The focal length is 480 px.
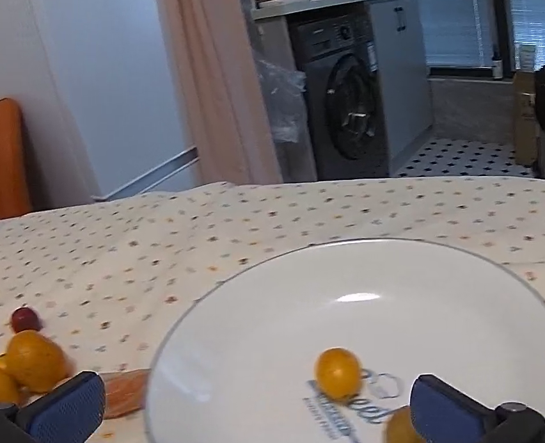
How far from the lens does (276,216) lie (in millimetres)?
455

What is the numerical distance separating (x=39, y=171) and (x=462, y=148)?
2.137 meters

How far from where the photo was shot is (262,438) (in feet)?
0.720

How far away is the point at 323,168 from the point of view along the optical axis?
1774 mm

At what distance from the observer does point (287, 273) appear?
0.298 m

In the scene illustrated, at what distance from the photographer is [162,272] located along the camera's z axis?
39.1cm

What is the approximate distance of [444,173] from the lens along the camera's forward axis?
7.309ft

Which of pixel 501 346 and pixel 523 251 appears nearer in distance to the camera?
pixel 501 346

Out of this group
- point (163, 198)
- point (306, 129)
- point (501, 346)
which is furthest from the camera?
point (306, 129)

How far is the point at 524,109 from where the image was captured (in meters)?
2.072

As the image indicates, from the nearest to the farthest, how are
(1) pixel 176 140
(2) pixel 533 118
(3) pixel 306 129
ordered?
(1) pixel 176 140 → (3) pixel 306 129 → (2) pixel 533 118

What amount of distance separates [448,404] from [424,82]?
266.8 centimetres

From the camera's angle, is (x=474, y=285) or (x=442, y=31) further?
(x=442, y=31)

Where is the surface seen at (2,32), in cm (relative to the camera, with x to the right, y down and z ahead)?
(-66.9, -49.1, 99.7)

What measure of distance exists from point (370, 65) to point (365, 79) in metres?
0.088

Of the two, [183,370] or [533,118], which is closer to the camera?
[183,370]

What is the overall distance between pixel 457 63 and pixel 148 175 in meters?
2.106

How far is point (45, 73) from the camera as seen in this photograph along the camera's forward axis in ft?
3.157

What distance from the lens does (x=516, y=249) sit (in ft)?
1.066

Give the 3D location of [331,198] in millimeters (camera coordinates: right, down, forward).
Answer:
(58, -23, 468)

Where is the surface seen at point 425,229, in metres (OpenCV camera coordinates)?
(0.125, 0.005, 0.380)

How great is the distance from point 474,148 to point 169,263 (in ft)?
7.957

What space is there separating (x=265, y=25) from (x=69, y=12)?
761 millimetres
